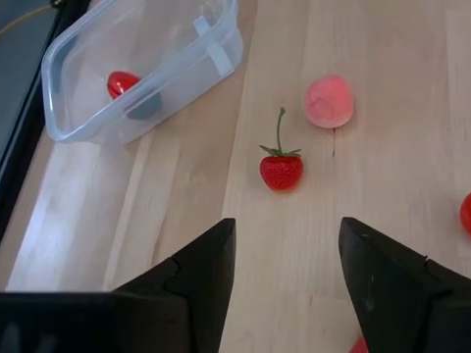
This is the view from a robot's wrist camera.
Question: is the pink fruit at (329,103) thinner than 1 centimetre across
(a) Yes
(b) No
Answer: (b) No

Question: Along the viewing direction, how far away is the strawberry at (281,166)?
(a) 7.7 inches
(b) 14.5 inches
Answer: (a) 7.7 inches

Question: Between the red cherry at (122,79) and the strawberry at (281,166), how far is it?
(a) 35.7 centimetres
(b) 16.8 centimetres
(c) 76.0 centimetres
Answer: (b) 16.8 centimetres

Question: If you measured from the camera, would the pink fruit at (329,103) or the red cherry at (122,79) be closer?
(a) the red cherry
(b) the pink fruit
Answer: (b) the pink fruit

